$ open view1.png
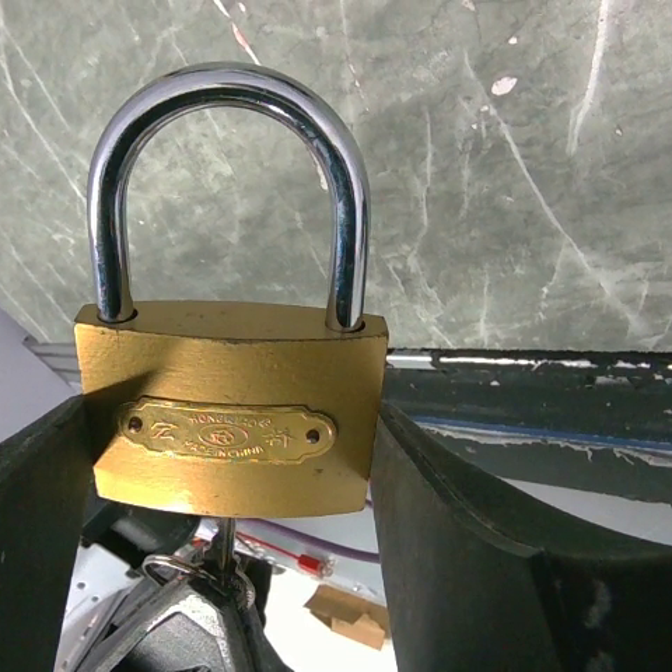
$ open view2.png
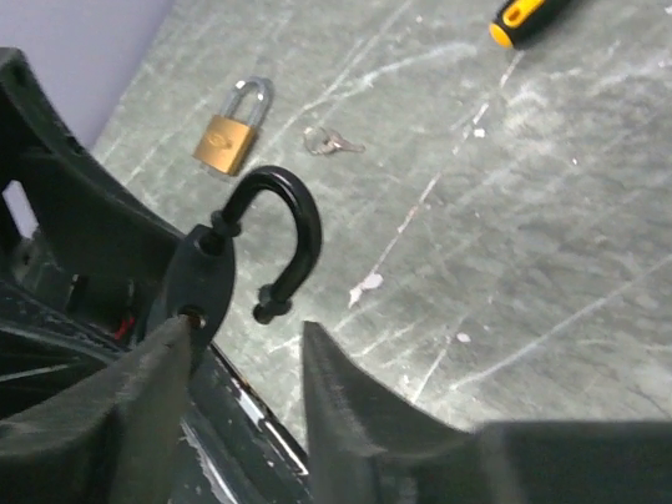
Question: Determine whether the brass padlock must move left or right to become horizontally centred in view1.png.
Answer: right

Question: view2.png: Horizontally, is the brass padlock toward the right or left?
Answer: left

